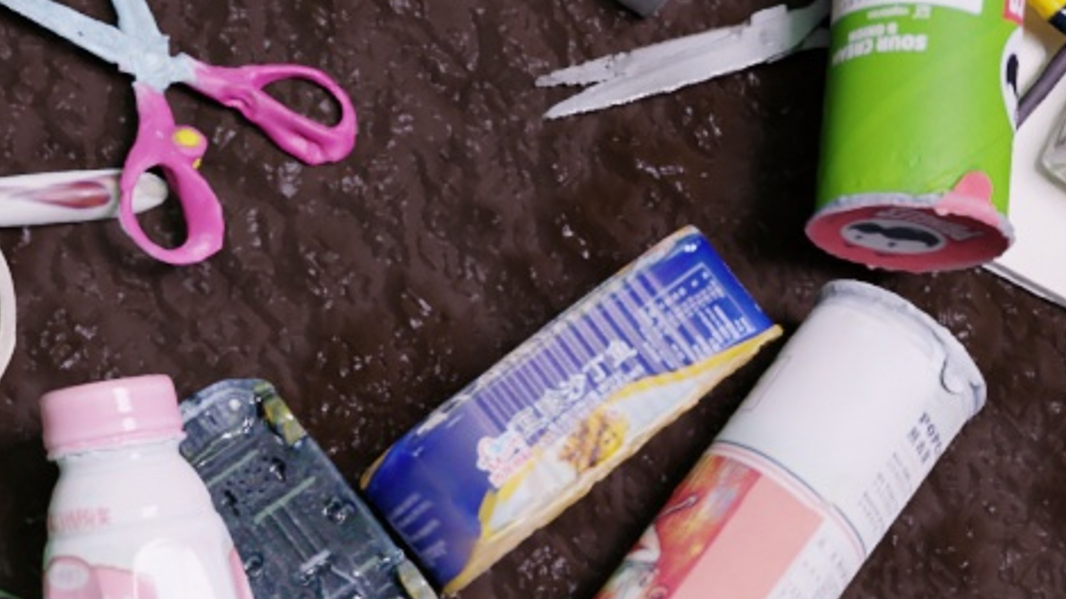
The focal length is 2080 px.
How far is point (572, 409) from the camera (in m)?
0.669
